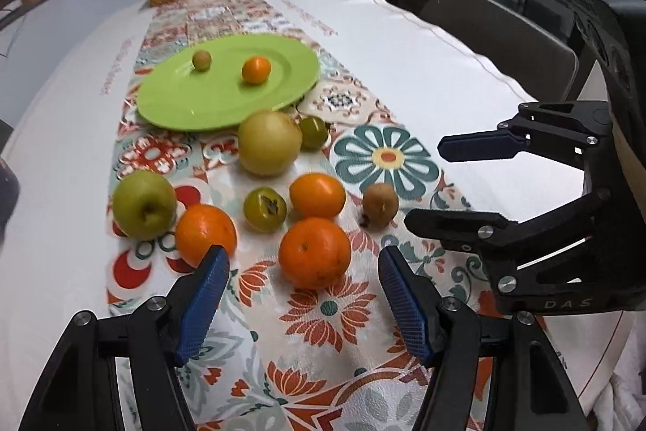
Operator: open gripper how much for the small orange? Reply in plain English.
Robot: The true width of the small orange is 1.3 inches.
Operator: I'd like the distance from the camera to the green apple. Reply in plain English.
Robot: The scene depth at the green apple is 6.1 inches.
